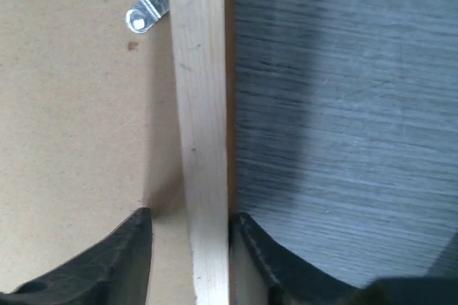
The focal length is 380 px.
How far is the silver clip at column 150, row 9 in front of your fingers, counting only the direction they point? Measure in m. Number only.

0.029

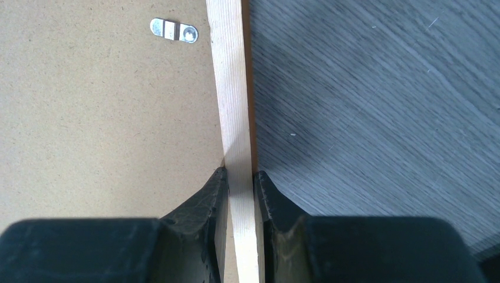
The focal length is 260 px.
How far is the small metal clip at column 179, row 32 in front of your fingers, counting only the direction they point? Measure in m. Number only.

0.036

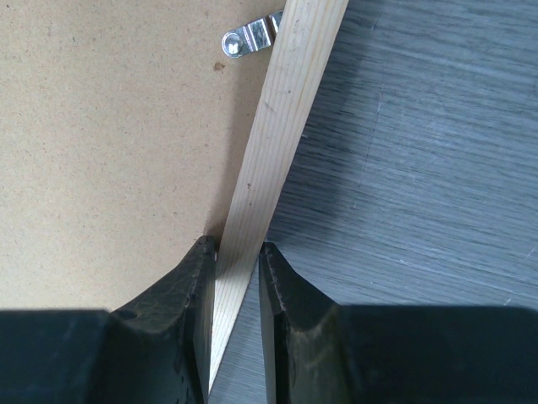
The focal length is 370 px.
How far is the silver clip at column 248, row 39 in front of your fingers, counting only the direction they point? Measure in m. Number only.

0.026

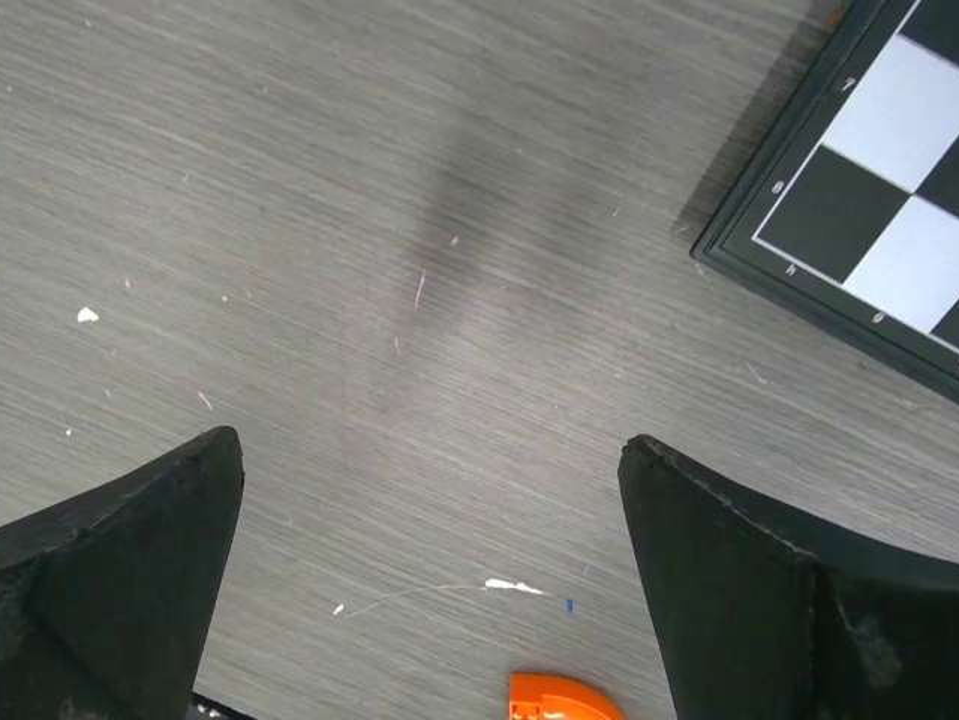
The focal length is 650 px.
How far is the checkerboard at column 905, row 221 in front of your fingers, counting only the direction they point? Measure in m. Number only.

0.091

